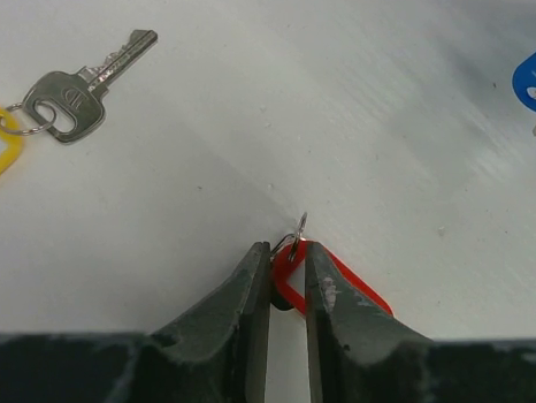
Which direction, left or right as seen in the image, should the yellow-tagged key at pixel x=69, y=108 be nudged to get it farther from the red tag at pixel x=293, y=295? left
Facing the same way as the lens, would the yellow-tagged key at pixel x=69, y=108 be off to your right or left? left
